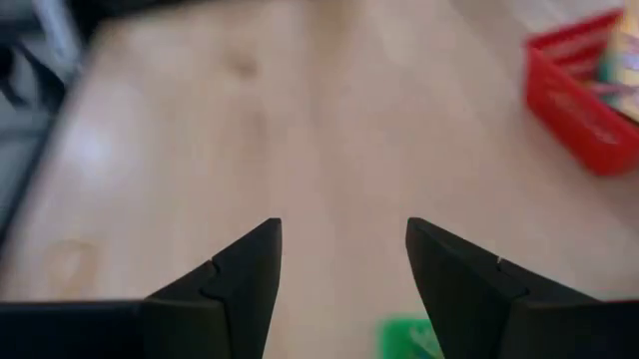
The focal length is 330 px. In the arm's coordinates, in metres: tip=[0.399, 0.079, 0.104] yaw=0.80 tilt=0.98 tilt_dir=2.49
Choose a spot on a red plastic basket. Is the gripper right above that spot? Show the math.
Red plastic basket: pixel (593, 131)
Spot straight below the gripper: (366, 312)
Error right in the picture ≈ 0.163 m
Error up in the picture ≈ 0.105 m
Picture right, in the arm's axes = (cos(yaw), sin(yaw)) = (cos(0.80), sin(0.80)) = (0.697, 0.717)
Picture up, in the arm's axes = (-sin(yaw), cos(yaw)) = (-0.717, 0.697)
Move = error right × picture right + error up × picture up = 0.163 × (0.697, 0.717) + 0.105 × (-0.717, 0.697) = (0.038, 0.190) m
Target = tip + move = (0.399, 0.079) + (0.038, 0.190) = (0.437, 0.269) m
Distance to move = √(0.038² + 0.190²) = 0.194 m
Lined up (within 0.02 m)? 0.194 ≥ 0.02, so no
